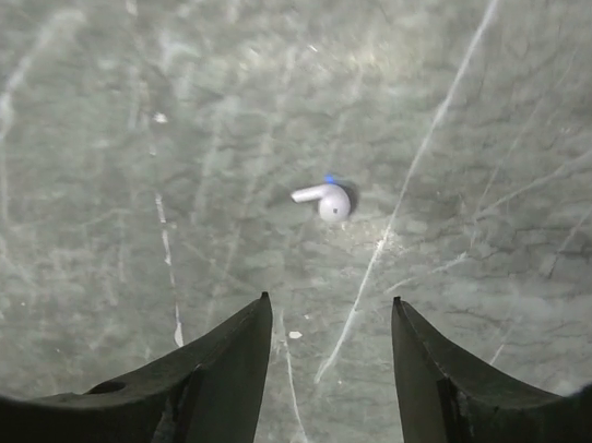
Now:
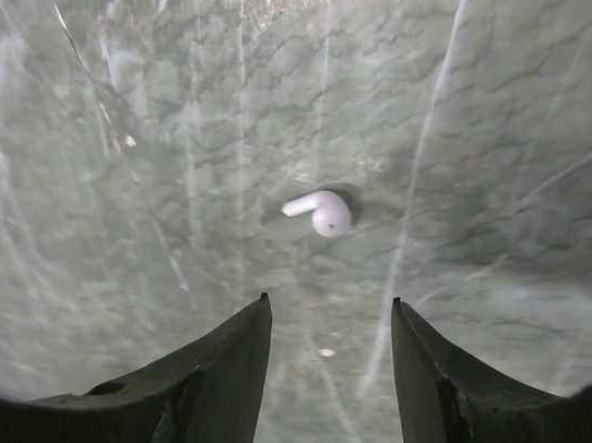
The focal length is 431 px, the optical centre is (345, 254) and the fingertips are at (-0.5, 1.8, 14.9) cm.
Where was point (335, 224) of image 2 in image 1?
[338, 211]
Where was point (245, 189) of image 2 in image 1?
[259, 175]
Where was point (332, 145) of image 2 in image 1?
[346, 148]
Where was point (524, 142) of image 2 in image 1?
[491, 167]
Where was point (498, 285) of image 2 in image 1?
[456, 278]
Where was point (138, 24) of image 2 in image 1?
[205, 27]
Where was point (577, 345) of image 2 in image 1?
[508, 334]
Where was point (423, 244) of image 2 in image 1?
[402, 239]
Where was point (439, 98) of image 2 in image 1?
[436, 127]
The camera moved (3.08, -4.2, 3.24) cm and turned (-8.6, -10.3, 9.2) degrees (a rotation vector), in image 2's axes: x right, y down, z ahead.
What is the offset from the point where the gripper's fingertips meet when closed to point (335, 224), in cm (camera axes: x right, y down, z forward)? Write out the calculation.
Match in image 1: (338, 211)
Lens distortion: small
Without the rotation = (338, 211) rotated by (8.6, 10.3, -9.2) degrees = (404, 139)
Shift in y = 139 - 224 = -85 px
Pixels from centre = 139 - 254 = -115 px
Depth = (focal length · move down - pixels from centre · move ahead) / shift = (431 · (-4.2) - (-115) · 3.24) / (-85) = (-1810.2 - (-372.6)) / (-85) = -1437.6 / (-85) = 16.9 cm
Right of the camera = (x - centre x) · depth / focal length = (335 - 345) · 16.9 / 431 = -0.4 cm
Down from the camera = (y - centre y) · depth / focal length = (224 - 254) · 16.9 / 431 = -1.2 cm
From the fingertips = (right, down, depth) - fingertips = (-0.4, -1.2, 16.9) - (-0.5, 1.8, 14.9) = (0.1, -3.0, 2.0) cm
If I closed now, would that point be between the fingertips? no
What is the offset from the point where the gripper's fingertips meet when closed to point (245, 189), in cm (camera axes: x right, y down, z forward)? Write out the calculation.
Match in image 1: (259, 175)
Lens distortion: small
Without the rotation = (259, 175) rotated by (8.6, 10.3, -9.2) degrees = (319, 117)
Shift in x = 319 - 245 = 74 px
Pixels from centre = 319 - 345 = -26 px
Depth = (focal length · move right - pixels from centre · move ahead) / shift = (431 · 3.08 - (-26) · 3.24) / 74 = (1327.48 - (-84.24)) / 74 = 1411.72 / 74 = 19.1 cm
Right of the camera = (x - centre x) · depth / focal length = (245 - 345) · 19.1 / 431 = -4.4 cm
Down from the camera = (y - centre y) · depth / focal length = (189 - 254) · 19.1 / 431 = -2.9 cm
From the fingertips = (right, down, depth) - fingertips = (-4.4, -2.9, 19.1) - (-0.5, 1.8, 14.9) = (-3.9, -4.7, 4.2) cm
If I closed now, would that point be between the fingertips? no
